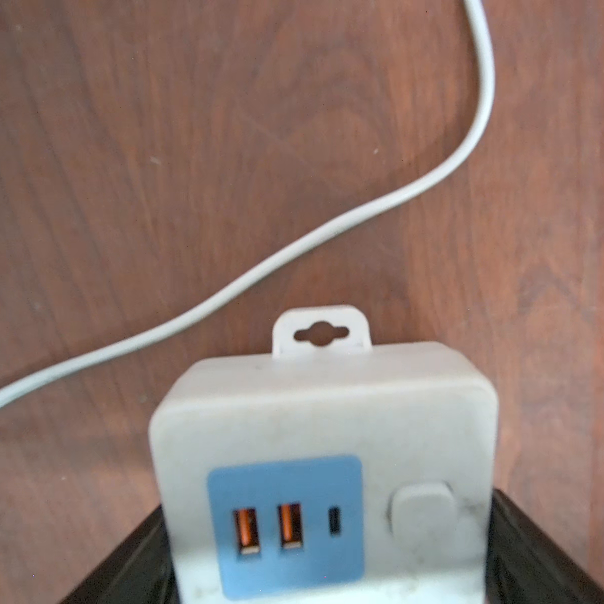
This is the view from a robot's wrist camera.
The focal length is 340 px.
Q: Estimate the distance from the fingertips to the white plug seen at [325, 451]. Measure in mm. A rough figure will do. Tell me briefly.
A: About 36 mm from the white plug seen at [325, 451].
